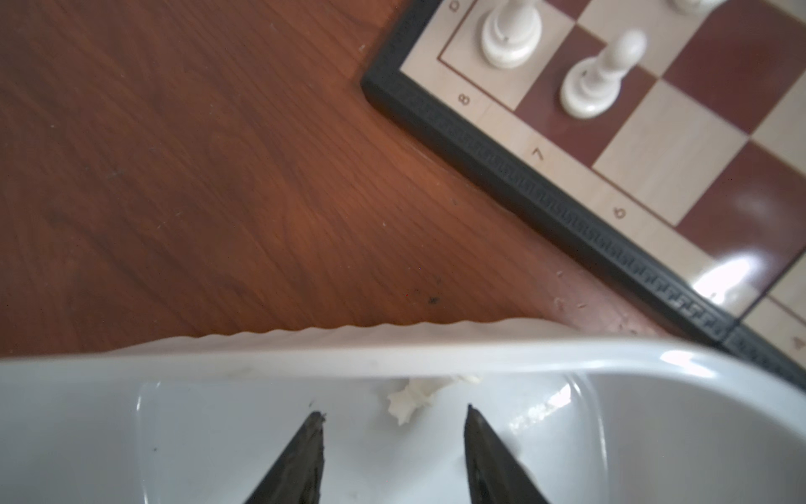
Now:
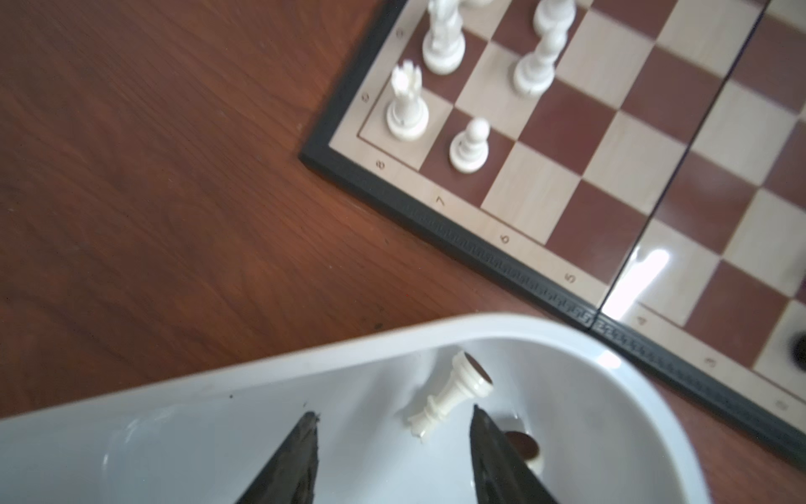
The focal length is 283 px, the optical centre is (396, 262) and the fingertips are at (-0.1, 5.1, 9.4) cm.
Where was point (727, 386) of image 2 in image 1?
out of view
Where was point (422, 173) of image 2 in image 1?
[519, 115]
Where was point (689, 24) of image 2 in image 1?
out of view
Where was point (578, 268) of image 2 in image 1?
[719, 263]
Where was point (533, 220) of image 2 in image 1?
[665, 191]
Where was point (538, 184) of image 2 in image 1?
[682, 142]
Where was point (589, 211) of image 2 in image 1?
[751, 186]
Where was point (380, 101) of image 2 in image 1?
[474, 12]
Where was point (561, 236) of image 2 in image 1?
[701, 217]
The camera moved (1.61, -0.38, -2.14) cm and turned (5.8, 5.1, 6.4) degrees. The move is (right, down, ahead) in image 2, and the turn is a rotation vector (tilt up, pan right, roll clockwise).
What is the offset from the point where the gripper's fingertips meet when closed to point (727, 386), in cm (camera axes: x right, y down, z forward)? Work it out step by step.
Match in image 1: out of view, so can't triangulate
Depth by eye ≈ 11.3 cm
Right of the camera ≈ 13.3 cm
Down from the camera ≈ 4.6 cm
From the fingertips = (right, down, depth) − fingertips = (13.3, 4.6, 11.3) − (-0.1, 5.1, 9.4) = (13.4, -0.5, 1.9) cm
Between the fingers? no
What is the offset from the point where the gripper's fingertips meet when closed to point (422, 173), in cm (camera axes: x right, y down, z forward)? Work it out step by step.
Match in image 1: (519, 115)
Lens distortion: small
With the camera's turn undone = (519, 115) rotated by (-5.8, -5.1, -6.4) degrees = (471, 143)
Shift in x = 471 − 422 = 49 px
Pixels from centre = 471 − 396 = 75 px
Depth = (focal length × move right − pixels from centre × move ahead) ÷ shift = (283 × 1.61 − 75 × (-2.14)) ÷ 49 = (455.63 − (-160.5)) ÷ 49 = 616.13 ÷ 49 = 12.6 cm
Right of the camera ≈ 1.2 cm
Down from the camera ≈ -3.7 cm
From the fingertips = (right, down, depth) − fingertips = (1.2, -3.7, 12.6) − (-0.1, 5.1, 9.4) = (1.3, -8.8, 3.2) cm
Between the fingers? no
